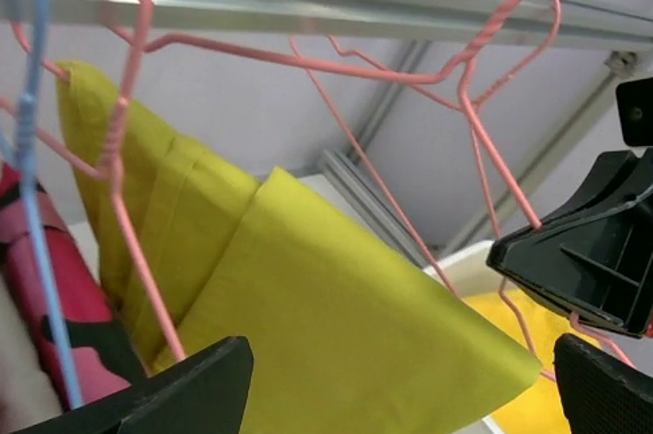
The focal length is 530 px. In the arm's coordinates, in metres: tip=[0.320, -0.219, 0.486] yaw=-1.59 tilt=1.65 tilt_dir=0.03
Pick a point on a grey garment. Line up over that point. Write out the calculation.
Grey garment: at (14, 397)
Where the gripper would land: below the image
Offset right in the image ~ -0.123 m
Offset up in the image ~ 0.046 m
Image right, in the arm's axes = (cos(yaw), sin(yaw)) = (cos(-1.59), sin(-1.59)) = (-0.019, -1.000)
Image up, in the arm's axes = (-sin(yaw), cos(yaw)) = (1.000, -0.019)
Move = offset right * image right + offset up * image up = -0.123 * (-0.019, -1.000) + 0.046 * (1.000, -0.019) = (0.048, 0.122) m
Goal = tip + move = (0.320, -0.219) + (0.048, 0.122) = (0.368, -0.097) m
Distance to move = sqrt(0.048**2 + 0.122**2) = 0.131 m
Lined up before moving (within 0.02 m)? 0.131 >= 0.02, so no
